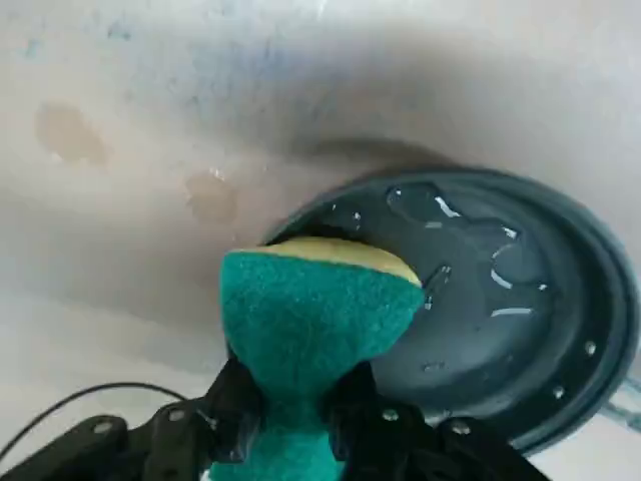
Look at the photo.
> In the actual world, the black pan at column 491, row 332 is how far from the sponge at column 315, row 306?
about 10.5 centimetres
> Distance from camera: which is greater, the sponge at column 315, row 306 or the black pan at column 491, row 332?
the black pan
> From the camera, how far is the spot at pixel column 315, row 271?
about 12.0 centimetres
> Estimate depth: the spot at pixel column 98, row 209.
about 16.5 centimetres
